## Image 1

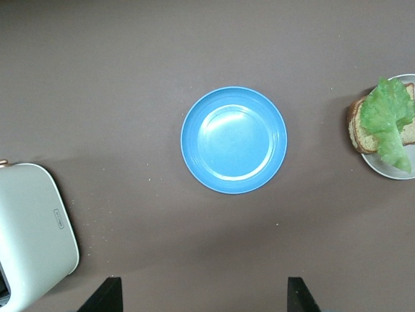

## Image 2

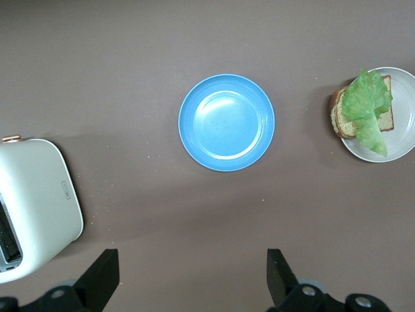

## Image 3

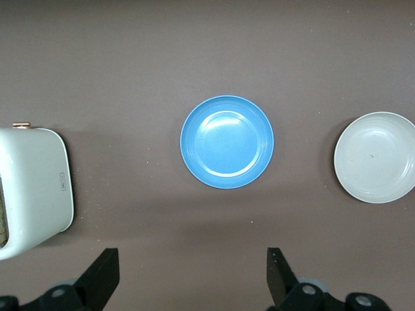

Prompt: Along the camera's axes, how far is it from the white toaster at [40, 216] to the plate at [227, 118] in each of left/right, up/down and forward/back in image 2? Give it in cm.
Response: Right 32.0 cm, up 18.0 cm, forward 11.0 cm

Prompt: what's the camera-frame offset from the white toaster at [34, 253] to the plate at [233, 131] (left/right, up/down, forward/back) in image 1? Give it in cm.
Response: Right 31.0 cm, up 20.2 cm, forward 10.5 cm

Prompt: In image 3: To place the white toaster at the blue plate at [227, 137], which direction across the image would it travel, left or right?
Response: Right

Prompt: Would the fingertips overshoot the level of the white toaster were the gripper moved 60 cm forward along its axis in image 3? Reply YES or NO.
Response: YES

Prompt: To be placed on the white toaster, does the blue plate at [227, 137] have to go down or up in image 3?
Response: Down

